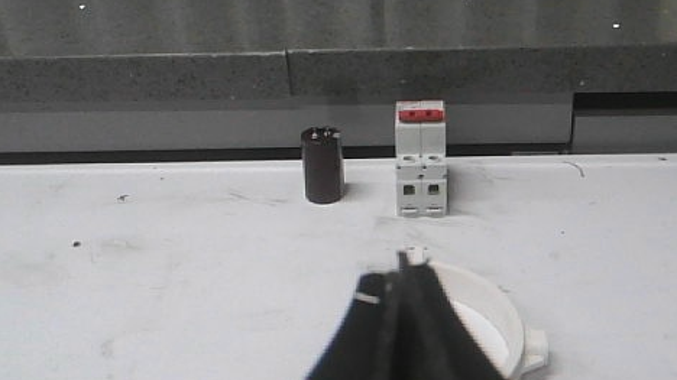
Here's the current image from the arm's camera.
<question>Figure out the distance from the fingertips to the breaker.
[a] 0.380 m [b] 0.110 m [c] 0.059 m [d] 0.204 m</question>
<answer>[a] 0.380 m</answer>
